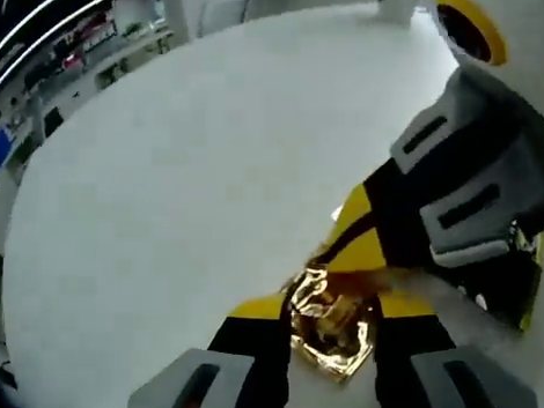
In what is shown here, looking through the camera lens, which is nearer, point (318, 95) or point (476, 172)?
point (476, 172)

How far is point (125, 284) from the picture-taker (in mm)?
167

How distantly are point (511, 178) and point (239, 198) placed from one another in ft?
0.587

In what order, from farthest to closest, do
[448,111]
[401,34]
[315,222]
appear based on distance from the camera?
[401,34], [315,222], [448,111]

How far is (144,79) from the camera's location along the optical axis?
55.6 cm

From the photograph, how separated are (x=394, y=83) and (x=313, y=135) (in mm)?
167

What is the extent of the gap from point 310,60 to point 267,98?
15.7cm

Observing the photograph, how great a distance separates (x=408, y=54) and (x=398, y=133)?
30.0 cm

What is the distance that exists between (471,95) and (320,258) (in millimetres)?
125

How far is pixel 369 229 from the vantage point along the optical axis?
0.110 metres

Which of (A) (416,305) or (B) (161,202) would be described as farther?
(B) (161,202)

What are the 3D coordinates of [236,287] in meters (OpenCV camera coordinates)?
(-0.024, 0.053, 0.150)

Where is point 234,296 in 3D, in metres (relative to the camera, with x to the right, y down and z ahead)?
(-0.026, 0.058, 0.146)

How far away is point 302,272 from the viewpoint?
5.77 inches

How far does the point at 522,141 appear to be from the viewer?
0.050m

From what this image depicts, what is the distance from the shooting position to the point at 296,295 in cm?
13.8

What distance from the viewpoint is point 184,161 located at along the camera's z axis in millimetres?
246

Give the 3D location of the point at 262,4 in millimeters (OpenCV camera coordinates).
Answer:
(-275, -2437, 2295)

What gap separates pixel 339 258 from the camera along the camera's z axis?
12.6 centimetres

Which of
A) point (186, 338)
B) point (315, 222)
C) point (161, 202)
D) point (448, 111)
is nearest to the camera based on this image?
point (448, 111)

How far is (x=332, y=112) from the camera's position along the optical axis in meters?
0.251

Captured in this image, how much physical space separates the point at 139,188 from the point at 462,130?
0.900 ft
